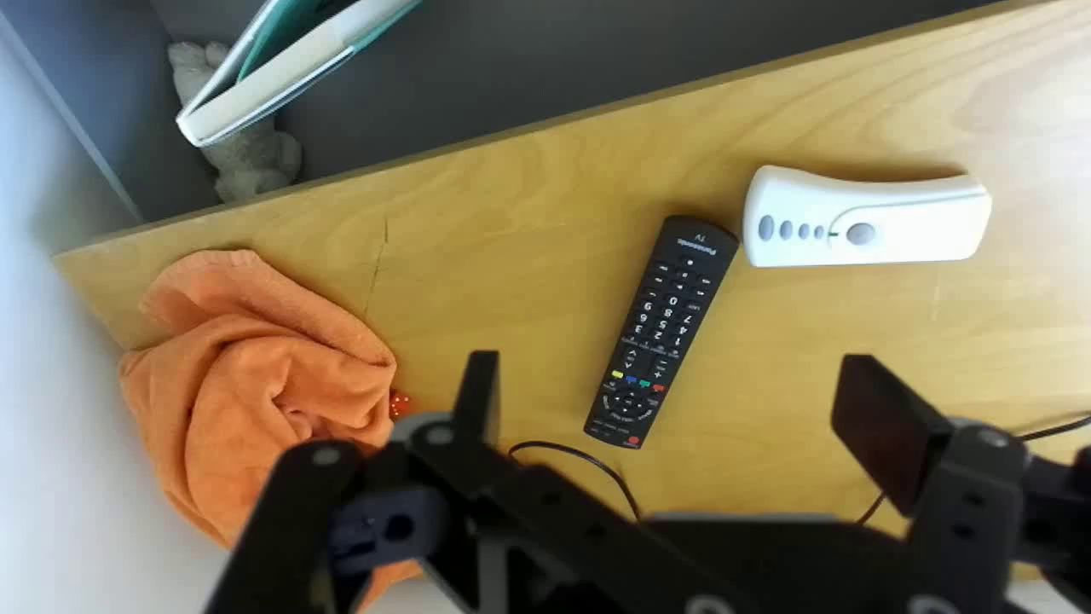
Operator: Not the length, the width: how wide is the white remote?
Robot: 4.8 centimeters
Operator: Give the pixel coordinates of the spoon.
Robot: not in the image
